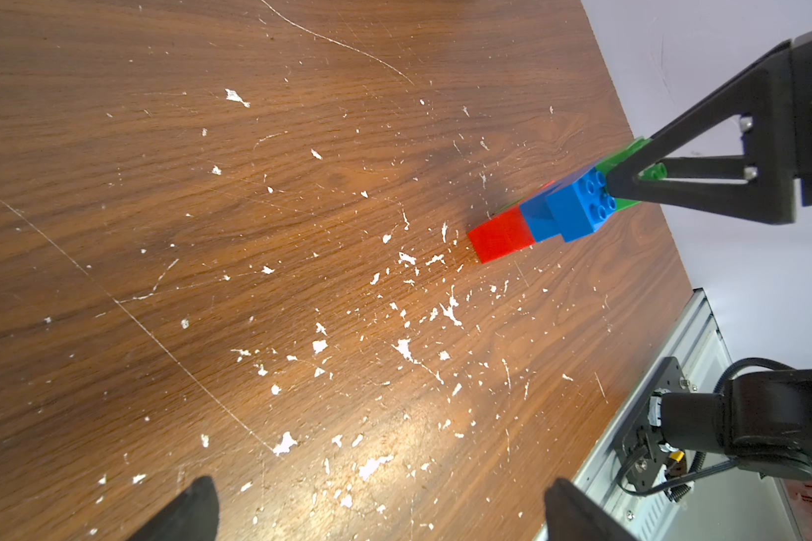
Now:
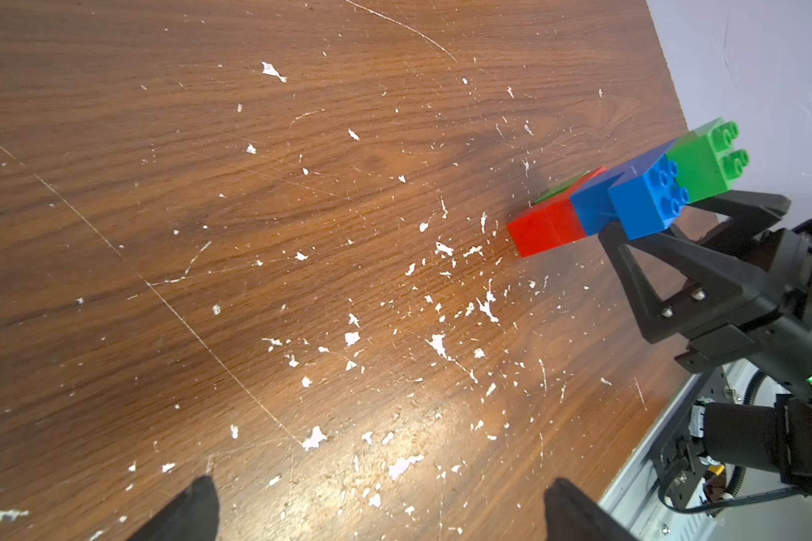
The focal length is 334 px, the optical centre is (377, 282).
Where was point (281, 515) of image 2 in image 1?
[254, 520]
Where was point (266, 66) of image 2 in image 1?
[230, 92]
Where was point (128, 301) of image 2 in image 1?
[97, 319]
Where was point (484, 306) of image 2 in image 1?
[448, 311]
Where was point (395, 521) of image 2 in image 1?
[367, 520]
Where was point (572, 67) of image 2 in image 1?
[523, 86]
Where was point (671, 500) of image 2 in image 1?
[633, 486]
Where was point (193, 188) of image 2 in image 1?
[160, 209]
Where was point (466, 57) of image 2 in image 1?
[423, 80]
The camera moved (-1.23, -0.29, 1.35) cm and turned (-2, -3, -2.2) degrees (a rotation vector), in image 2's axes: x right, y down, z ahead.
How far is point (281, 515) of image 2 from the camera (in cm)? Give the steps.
Match in image 1: (254, 520)
Lens distortion: small, but non-square pixels can throw off triangulation
Depth ≈ 17.9 cm
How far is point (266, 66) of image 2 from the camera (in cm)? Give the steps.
Match in image 1: (230, 92)
Lens distortion: small, but non-square pixels can throw off triangulation
Depth ≈ 21.3 cm
